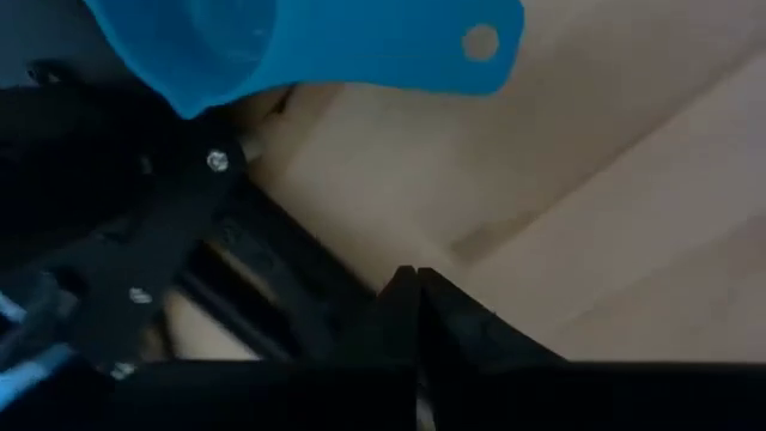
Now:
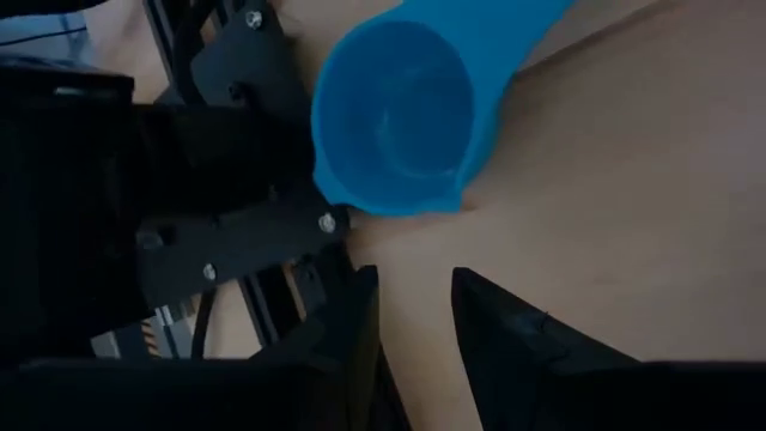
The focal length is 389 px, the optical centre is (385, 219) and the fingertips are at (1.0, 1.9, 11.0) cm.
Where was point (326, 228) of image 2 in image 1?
[217, 166]
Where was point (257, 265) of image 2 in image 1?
[180, 254]
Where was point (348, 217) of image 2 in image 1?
[240, 147]
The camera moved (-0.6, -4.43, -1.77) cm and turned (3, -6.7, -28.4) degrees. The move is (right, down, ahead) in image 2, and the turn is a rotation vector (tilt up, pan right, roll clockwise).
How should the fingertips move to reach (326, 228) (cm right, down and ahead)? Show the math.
Same point in image 1: (217, 166)
Lens distortion: small
With the camera's turn undone = (217, 166) rotated by (-3, 6.7, 28.4) degrees = (306, 128)
Disparity in y = 128 - 228 = -100 px
Pixels from centre = 128 - 219 = -91 px
Depth = (focal length * move down - pixels from centre * move ahead) / disparity = (389 * (-4.43) - (-91) * (-1.77)) / (-100) = (-1723.27 - 161.07) / (-100) = -1884.34 / (-100) = 18.8 cm
Right of the camera = (x - centre x) * depth / focal length = (326 - 385) * 18.8 / 389 = -2.9 cm
Down from the camera = (y - centre y) * depth / focal length = (228 - 219) * 18.8 / 389 = 0.4 cm
Offset = (right, down, depth) - fingertips = (-2.9, 0.4, 18.8) - (1.0, 1.9, 11.0) = (-3.9, -1.5, 7.8) cm
Is that point where the fingertips would close? no
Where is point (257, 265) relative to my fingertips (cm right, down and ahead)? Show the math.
Same point in image 1: (180, 254)
Lens distortion: small
With the camera's turn undone = (180, 254) rotated by (-3, 6.7, 28.4) degrees = (236, 186)
Disparity in y = 186 - 265 = -79 px
Pixels from centre = 186 - 219 = -33 px
Depth = (focal length * move down - pixels from centre * move ahead) / disparity = (389 * (-4.43) - (-33) * (-1.77)) / (-79) = (-1723.27 - 58.41) / (-79) = -1781.68 / (-79) = 22.6 cm
Right of the camera = (x - centre x) * depth / focal length = (257 - 385) * 22.6 / 389 = -7.4 cm
Down from the camera = (y - centre y) * depth / focal length = (265 - 219) * 22.6 / 389 = 2.7 cm
Offset = (right, down, depth) - fingertips = (-7.4, 2.7, 22.6) - (1.0, 1.9, 11.0) = (-8.4, 0.8, 11.6) cm
Is that point where the fingertips would close? no
